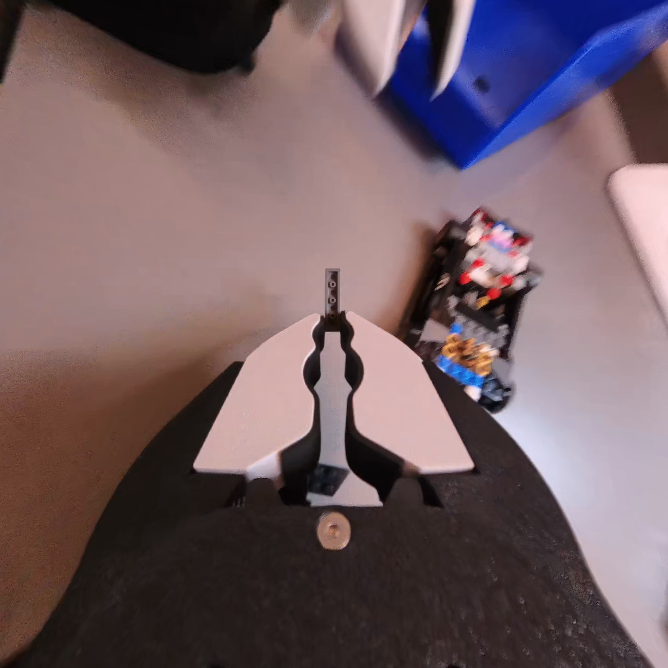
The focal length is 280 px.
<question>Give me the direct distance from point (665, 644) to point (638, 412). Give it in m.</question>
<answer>0.151m</answer>
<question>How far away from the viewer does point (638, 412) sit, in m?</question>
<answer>0.228m</answer>
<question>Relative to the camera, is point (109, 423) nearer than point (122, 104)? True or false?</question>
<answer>true</answer>
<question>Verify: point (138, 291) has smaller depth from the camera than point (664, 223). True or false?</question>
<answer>true</answer>
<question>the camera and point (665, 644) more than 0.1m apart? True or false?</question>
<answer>true</answer>
